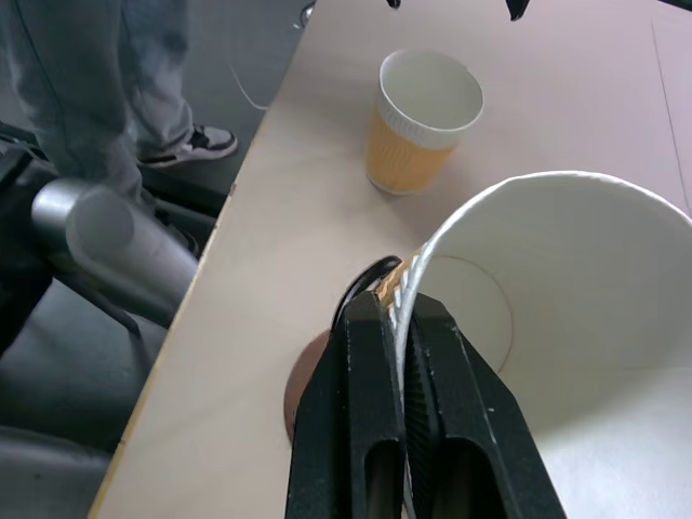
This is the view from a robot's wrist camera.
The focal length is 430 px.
What's the depth to the surface at column 574, row 470?
Answer: Around 4.5 inches.
Estimate how far from the lens the surface at column 291, row 404 is.
Answer: Around 9.8 inches.
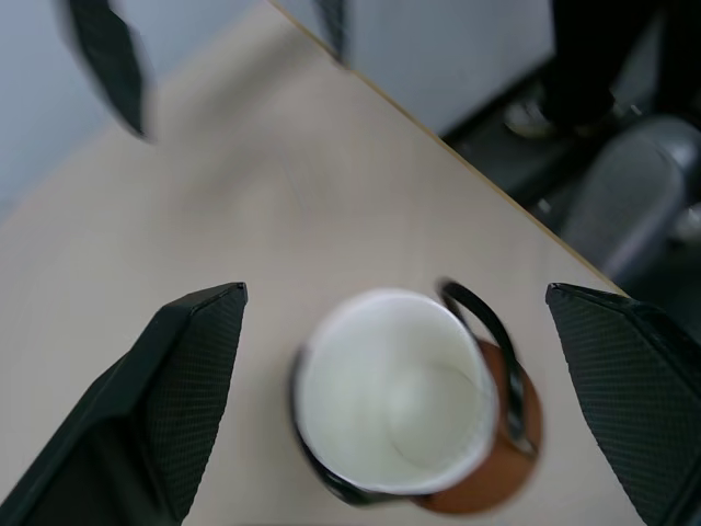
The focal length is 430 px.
What's the depth to the surface at column 667, row 173?
Answer: Around 15.5 inches.
Estimate how far from the lens the surface at column 548, row 299 is.
Answer: Around 4.2 inches.
